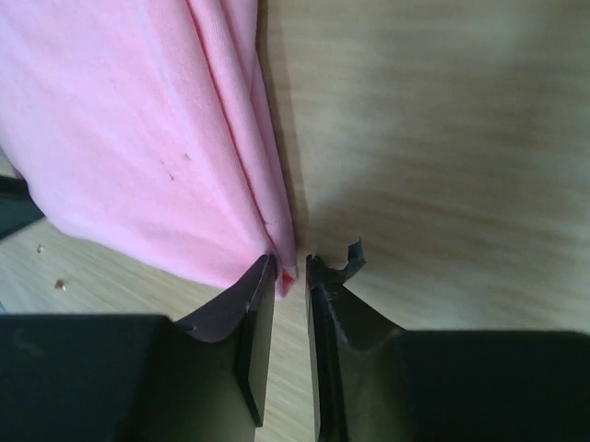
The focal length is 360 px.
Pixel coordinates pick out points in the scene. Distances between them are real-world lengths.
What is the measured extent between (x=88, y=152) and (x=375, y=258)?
6.31 inches

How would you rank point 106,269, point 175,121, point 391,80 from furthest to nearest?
point 106,269 → point 175,121 → point 391,80

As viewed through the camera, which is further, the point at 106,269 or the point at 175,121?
the point at 106,269

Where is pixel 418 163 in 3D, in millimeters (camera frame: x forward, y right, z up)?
(106, 36, 17)

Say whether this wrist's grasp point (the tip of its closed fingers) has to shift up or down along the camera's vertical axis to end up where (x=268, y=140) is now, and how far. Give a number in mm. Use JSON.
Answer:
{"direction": "up", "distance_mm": 46}

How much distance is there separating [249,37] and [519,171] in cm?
8.6

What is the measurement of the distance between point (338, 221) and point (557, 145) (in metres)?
0.069

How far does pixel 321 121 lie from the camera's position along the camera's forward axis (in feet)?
0.385

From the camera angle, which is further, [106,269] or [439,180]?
[106,269]

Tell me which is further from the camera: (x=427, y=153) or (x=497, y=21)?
(x=427, y=153)

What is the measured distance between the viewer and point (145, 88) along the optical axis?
141 mm

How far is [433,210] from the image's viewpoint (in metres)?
0.110

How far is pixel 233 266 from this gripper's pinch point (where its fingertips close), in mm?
30

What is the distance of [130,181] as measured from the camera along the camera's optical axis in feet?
0.594

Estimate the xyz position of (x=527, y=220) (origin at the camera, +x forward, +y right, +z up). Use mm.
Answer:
(97, 63, 0)

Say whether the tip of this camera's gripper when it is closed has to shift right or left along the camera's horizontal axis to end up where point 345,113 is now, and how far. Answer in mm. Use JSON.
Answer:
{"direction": "right", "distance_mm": 18}

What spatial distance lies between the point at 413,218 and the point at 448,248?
0.014 m

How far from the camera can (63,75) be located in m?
0.170

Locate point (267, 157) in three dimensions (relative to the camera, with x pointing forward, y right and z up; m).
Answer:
(0.129, -0.010, 0.023)

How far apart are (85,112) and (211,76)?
9.7 cm

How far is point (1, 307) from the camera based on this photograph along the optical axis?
658 mm

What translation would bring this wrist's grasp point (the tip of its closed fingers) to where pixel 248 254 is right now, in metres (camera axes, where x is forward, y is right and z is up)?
(0.003, -0.017, 0.004)

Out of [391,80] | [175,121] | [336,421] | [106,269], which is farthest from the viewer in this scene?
[106,269]

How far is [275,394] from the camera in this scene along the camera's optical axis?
223mm

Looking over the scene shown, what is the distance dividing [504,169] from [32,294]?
561mm

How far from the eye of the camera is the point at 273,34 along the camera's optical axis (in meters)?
0.113

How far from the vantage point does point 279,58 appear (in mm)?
115
